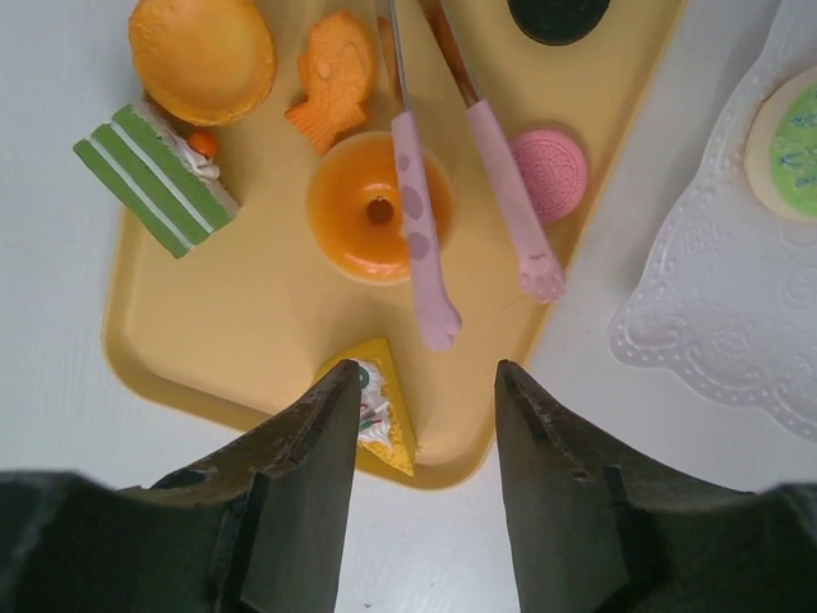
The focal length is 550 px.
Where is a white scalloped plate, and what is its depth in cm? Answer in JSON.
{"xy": [792, 313], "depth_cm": 28.6}
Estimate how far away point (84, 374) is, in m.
0.32
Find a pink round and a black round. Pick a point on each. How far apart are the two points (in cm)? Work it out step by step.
Pink round: pixel (550, 158), depth ≈ 26.4 cm
Black round: pixel (569, 26), depth ≈ 24.2 cm
Offset across the image ≈ 5.3 cm
Depth offset = 26.4 - 24.2 = 2.2 cm
Straight-line distance = √(offset across the image² + depth offset²) = √(5.3² + 2.2²) = 5.7 cm
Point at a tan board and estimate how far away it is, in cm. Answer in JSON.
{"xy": [231, 318], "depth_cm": 30.2}
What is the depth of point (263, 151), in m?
0.27
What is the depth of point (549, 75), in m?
0.26
